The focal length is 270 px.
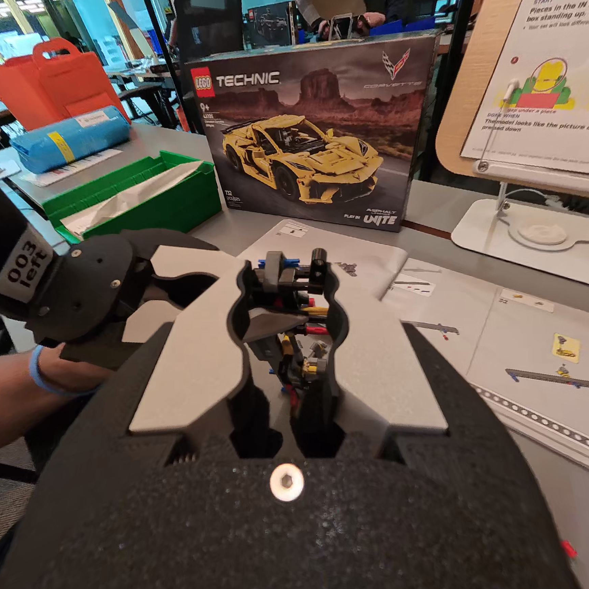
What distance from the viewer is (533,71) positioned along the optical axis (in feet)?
1.019

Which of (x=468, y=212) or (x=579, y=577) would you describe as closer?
(x=579, y=577)

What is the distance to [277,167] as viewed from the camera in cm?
50.6

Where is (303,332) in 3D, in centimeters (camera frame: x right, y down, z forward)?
(0.6, 2.4, 17.6)

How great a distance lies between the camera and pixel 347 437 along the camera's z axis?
60 millimetres

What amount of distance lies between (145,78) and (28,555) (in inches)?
164.66

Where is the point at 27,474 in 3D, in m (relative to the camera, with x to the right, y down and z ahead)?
(-0.742, 0.499, 0.752)

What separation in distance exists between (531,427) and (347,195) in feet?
1.307

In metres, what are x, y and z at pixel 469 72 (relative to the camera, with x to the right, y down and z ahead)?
(0.220, -0.280, 0.347)

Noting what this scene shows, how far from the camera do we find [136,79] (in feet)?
9.740

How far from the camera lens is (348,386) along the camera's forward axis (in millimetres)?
72

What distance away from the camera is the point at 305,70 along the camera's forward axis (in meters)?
0.386

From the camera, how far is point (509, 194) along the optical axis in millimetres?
1603

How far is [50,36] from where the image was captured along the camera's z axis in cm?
470.6

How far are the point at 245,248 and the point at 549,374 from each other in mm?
463

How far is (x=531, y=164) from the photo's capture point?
0.330m

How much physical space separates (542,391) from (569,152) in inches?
10.43

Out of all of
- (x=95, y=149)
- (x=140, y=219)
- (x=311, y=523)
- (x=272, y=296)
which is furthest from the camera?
(x=95, y=149)

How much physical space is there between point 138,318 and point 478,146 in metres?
0.438

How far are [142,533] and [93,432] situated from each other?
0.028 meters

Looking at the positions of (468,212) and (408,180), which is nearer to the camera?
(408,180)

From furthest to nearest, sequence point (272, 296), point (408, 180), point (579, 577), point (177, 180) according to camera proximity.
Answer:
point (177, 180), point (408, 180), point (579, 577), point (272, 296)

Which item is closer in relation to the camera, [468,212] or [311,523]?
[311,523]
